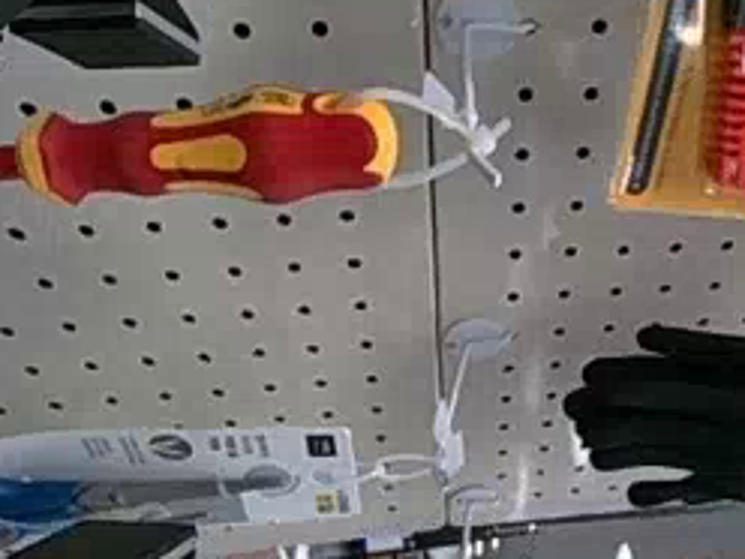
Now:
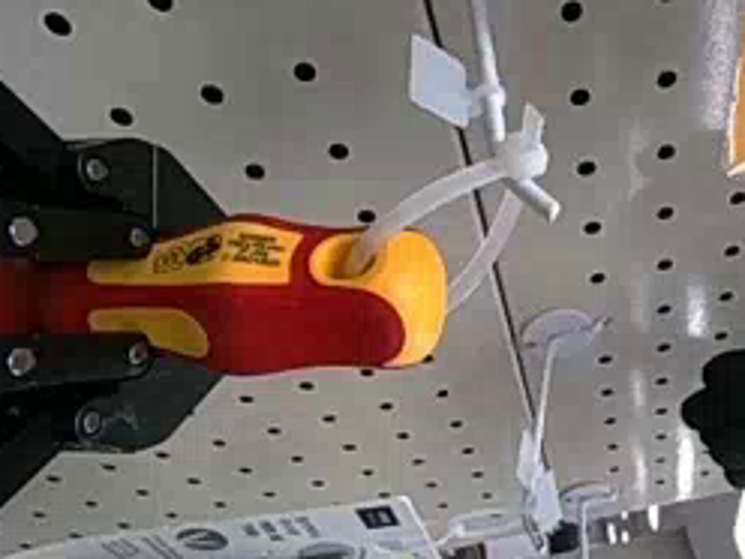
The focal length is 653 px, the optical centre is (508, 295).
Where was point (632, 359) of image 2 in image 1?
[529, 371]
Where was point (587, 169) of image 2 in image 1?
[518, 208]
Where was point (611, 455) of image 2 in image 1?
[500, 461]
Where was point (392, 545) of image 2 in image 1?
[323, 477]
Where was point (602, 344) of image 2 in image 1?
[508, 354]
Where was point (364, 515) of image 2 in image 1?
[311, 442]
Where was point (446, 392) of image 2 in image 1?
[374, 378]
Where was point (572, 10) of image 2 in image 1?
[525, 94]
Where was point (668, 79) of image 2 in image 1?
[584, 153]
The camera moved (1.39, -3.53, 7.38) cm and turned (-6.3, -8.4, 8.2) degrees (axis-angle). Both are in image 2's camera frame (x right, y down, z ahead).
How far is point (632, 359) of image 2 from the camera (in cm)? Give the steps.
Match in image 1: (529, 371)
Lens distortion: small
With the camera's turn undone = (529, 371) rotated by (6.3, 8.4, -8.2) degrees = (631, 289)
Parallax in y = 289 − 359 = -70 px
Pixels from centre = 289 − 295 = -6 px
Depth = (focal length × move down − pixels from centre × move ahead) / parallax = (653 × (-3.53) − (-6) × 7.38) / (-70) = (-2305.09 − (-44.28)) / (-70) = -2260.81 / (-70) = 32.3 cm
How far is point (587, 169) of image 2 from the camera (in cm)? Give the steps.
Match in image 1: (518, 208)
Lens distortion: small
With the camera's turn undone = (518, 208) rotated by (6.3, 8.4, -8.2) degrees = (597, 125)
Parallax in y = 125 − 169 = -44 px
Pixels from centre = 125 − 295 = -170 px
Depth = (focal length × move down − pixels from centre × move ahead) / parallax = (653 × (-3.53) − (-170) × 7.38) / (-44) = (-2305.09 − (-1254.6)) / (-44) = -1050.49 / (-44) = 23.9 cm
